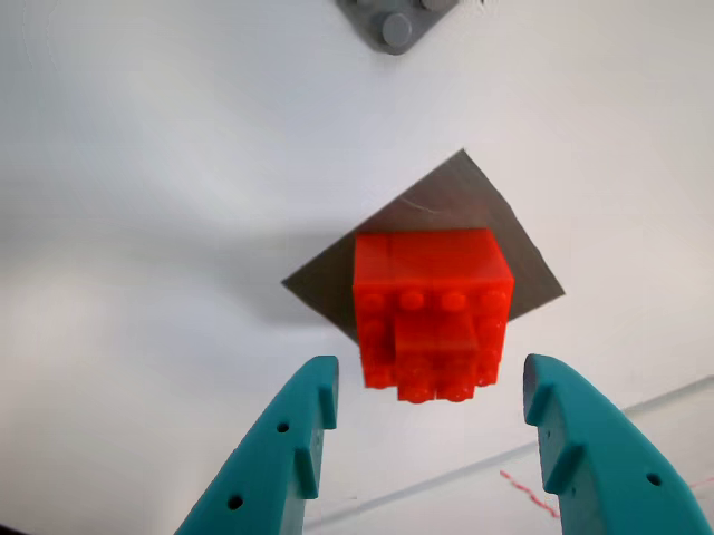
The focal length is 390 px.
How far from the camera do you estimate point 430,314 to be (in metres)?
0.069

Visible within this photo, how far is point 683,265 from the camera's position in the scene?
83 mm

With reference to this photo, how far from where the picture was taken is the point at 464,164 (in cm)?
7.3

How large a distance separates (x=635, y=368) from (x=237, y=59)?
0.383 ft

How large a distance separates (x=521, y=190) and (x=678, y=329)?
5.7cm

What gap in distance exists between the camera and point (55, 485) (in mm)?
155

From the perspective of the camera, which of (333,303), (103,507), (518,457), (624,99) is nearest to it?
(624,99)

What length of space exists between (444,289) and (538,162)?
30mm

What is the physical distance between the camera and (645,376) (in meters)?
0.103

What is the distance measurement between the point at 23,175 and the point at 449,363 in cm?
9.2

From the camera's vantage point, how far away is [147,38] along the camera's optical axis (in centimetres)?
6.5

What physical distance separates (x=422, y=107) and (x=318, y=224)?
31 mm

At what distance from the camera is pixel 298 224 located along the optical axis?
0.271 ft

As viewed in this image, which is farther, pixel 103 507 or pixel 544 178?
pixel 103 507

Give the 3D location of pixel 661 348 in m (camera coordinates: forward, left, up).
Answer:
(0.097, -0.075, -0.021)

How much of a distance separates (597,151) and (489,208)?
0.068 feet

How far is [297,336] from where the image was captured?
0.101 metres

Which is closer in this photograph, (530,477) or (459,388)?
(459,388)

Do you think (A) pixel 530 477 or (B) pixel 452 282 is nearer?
(B) pixel 452 282

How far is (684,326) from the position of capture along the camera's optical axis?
0.304 ft

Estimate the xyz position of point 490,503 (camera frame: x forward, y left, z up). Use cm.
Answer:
(14.6, -4.8, -8.9)

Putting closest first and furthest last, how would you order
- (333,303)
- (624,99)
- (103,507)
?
(624,99), (333,303), (103,507)

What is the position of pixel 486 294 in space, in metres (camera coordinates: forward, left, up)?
(0.066, -0.021, -0.005)
